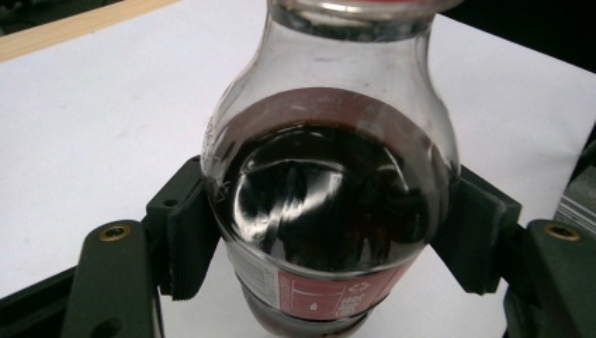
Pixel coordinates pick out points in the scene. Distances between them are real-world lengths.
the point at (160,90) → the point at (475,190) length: 0.30 metres
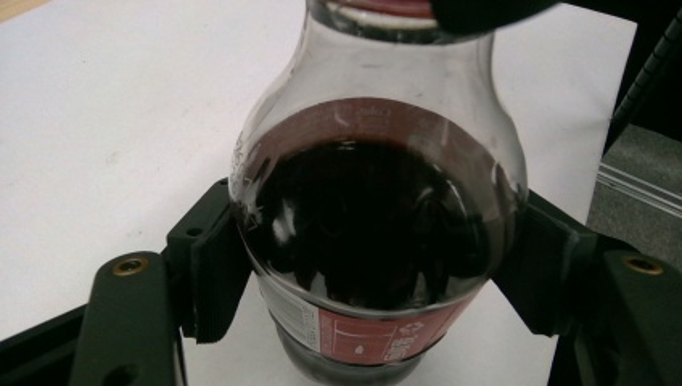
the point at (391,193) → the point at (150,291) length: 0.05 metres
